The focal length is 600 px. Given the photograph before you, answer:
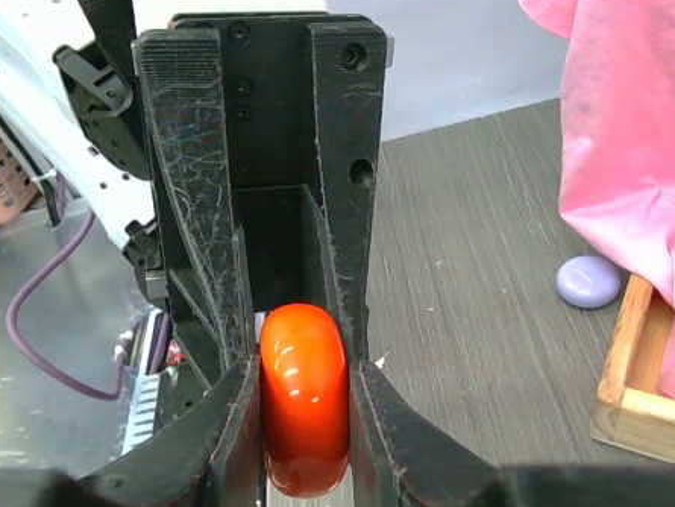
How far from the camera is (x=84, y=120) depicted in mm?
314

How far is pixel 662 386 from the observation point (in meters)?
0.410

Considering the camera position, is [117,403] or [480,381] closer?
[480,381]

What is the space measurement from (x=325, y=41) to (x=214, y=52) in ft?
0.099

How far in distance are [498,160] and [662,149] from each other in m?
0.210

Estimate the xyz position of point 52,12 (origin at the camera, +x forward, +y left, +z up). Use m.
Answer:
(0.324, 0.154, 0.130)

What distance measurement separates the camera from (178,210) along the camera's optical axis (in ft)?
0.525

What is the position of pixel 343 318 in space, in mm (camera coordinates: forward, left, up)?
(162, -2, -18)

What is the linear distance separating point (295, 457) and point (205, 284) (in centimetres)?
5.3

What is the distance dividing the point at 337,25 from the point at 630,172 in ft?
1.224

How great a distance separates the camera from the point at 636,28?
381 mm

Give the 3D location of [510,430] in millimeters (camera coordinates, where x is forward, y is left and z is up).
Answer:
(430, -126, -129)

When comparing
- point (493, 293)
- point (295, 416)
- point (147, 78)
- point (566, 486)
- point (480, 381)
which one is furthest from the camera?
point (493, 293)

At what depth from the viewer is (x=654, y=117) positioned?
0.431m

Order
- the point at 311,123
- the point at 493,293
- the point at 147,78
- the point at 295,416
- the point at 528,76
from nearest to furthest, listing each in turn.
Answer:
the point at 295,416
the point at 147,78
the point at 311,123
the point at 493,293
the point at 528,76

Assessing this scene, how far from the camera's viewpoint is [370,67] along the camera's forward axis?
0.172 m

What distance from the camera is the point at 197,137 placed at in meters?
0.162

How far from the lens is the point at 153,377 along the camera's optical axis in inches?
21.52

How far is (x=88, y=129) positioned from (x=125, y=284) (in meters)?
0.365

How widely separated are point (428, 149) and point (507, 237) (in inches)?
6.87

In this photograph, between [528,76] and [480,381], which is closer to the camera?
[480,381]

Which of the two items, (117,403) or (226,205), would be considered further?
(117,403)

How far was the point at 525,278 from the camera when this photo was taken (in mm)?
527
